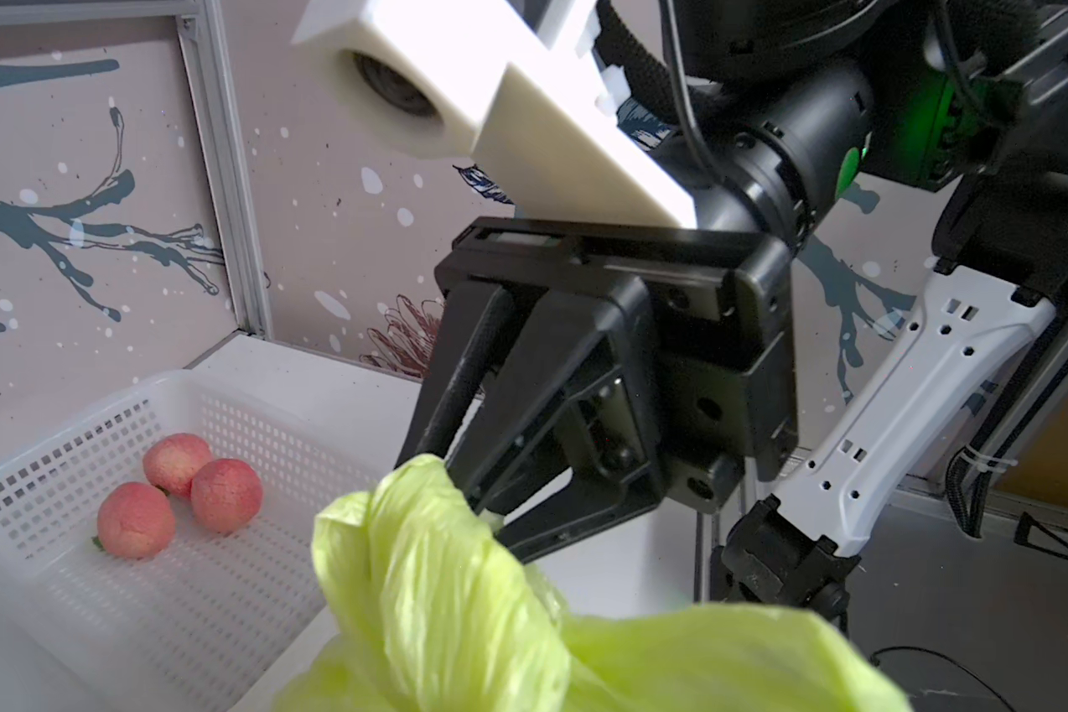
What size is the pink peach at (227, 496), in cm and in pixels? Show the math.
Real size ≈ 6.6 cm
Opposite edges: (210, 463), (242, 526)
Size in the image = sqrt((242 - 210)^2 + (526 - 463)^2) = 71 px
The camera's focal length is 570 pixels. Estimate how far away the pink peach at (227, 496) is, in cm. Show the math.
Distance = focal length * real size / size in the image = 570 * 6.6 / 71 = 53.0 cm
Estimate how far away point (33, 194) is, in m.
0.620
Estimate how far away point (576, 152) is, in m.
0.122
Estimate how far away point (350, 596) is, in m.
0.108
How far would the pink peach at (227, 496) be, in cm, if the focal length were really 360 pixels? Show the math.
Distance = focal length * real size / size in the image = 360 * 6.6 / 71 = 33.5 cm
